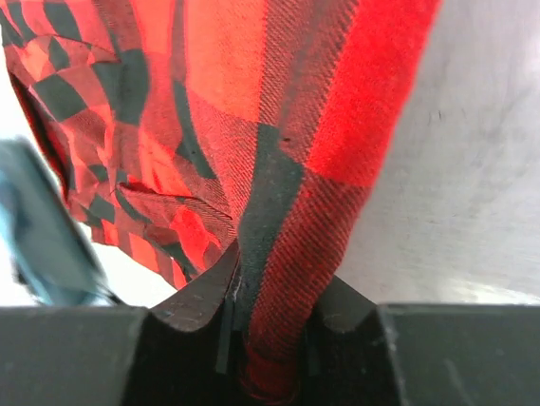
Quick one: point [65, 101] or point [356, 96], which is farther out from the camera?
My answer is point [65, 101].
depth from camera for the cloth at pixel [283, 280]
Its depth is about 8.5 cm.
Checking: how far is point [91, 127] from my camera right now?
Roughly 27.2 cm from the viewpoint.
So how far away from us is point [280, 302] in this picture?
Around 8.4 cm.
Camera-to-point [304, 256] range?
It's about 8.5 cm away.
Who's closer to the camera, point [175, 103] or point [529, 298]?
That's point [529, 298].
